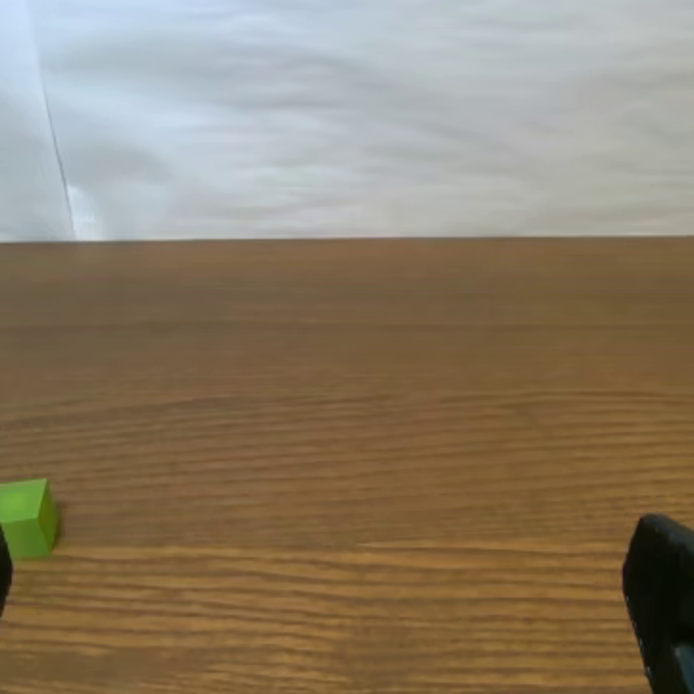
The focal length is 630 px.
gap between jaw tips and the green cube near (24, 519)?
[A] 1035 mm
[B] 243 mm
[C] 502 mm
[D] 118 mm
[B] 243 mm
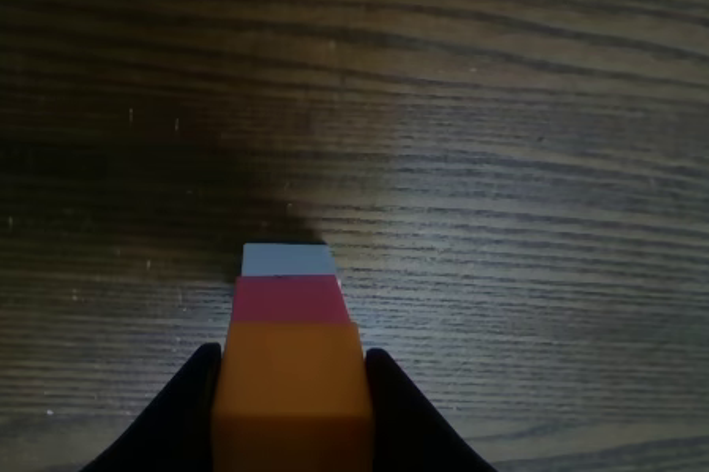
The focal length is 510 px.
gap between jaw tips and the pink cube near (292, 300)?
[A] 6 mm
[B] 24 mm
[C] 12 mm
[B] 24 mm
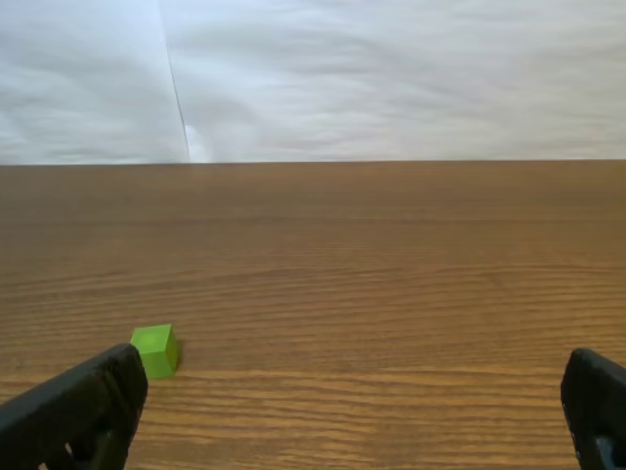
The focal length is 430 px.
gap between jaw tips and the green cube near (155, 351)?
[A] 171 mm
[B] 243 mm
[B] 243 mm
